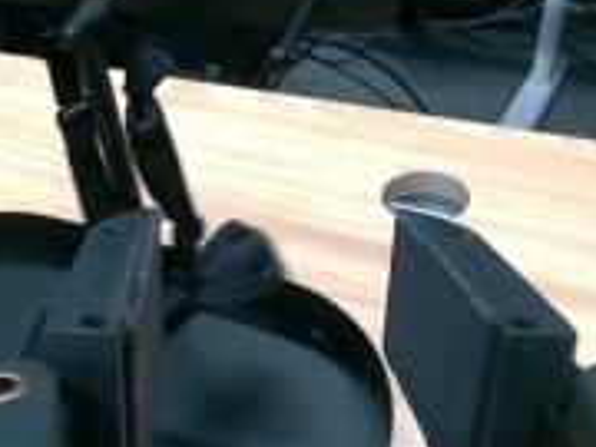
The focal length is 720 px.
- The point at (x=144, y=51) is how far from the camera? In inches, please.
- ~9.5 inches
- Next, the distance between the point at (x=594, y=81) and the point at (x=521, y=124). In inches, please.
- ~11.6 inches
- Between the point at (x=332, y=283) and the point at (x=521, y=124), which is further from where the shot was taken?
- The point at (x=521, y=124)
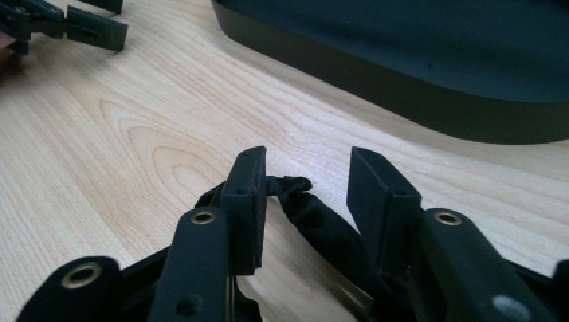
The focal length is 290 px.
- The point at (x=542, y=207) is how far from the camera? In inches, please.
- ~5.0 inches
- Next, the distance between the point at (x=78, y=239) and the black strap at (x=322, y=223). In inches, please.
- ~5.1 inches
- Between the black strap at (x=322, y=223) and the point at (x=560, y=153), which is further from where the shot was taken?
- The point at (x=560, y=153)
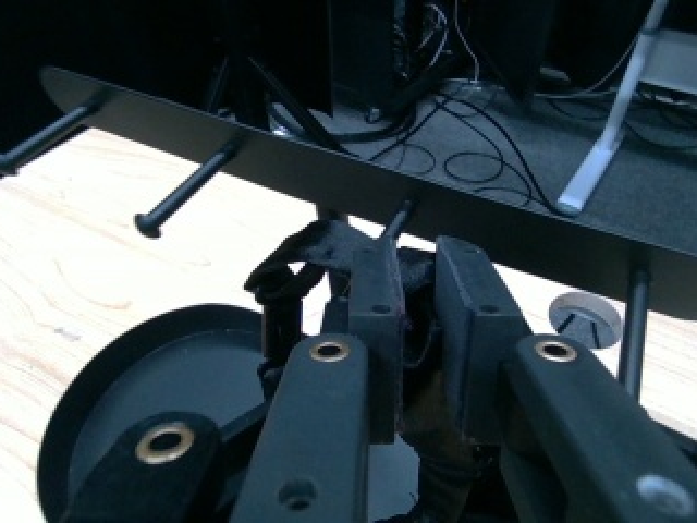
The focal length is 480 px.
- The point at (x=654, y=144) is how far from the camera? In inches, please.
- ~58.9 inches
- Next, the distance between the point at (x=687, y=402) and the tray at (x=131, y=371). In inches, please.
- ~13.9 inches
- Between the point at (x=621, y=190) and the tray at (x=131, y=371), which is further from where the shot was taken?
- The point at (x=621, y=190)
